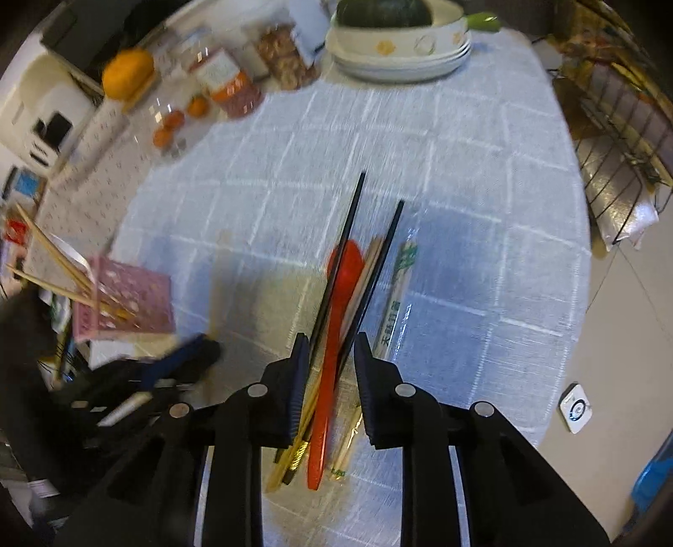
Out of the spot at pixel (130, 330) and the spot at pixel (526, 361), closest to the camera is the spot at pixel (526, 361).
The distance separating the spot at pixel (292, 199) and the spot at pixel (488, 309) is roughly 0.182 m.
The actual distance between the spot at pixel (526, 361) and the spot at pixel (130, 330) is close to 0.324 m.
